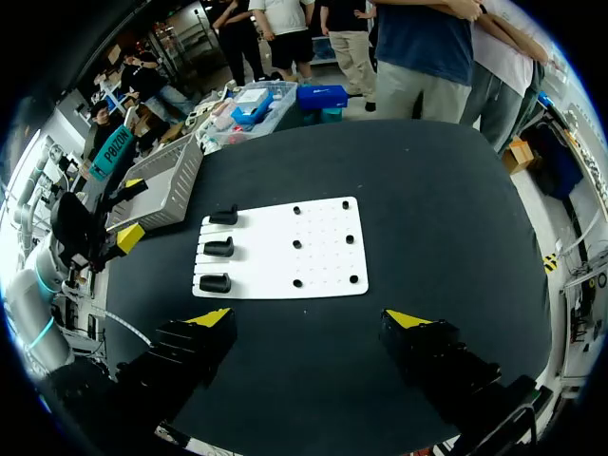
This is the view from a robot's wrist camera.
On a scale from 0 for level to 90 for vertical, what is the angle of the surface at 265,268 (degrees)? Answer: 1 deg
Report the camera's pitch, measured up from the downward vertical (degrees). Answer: 28 deg
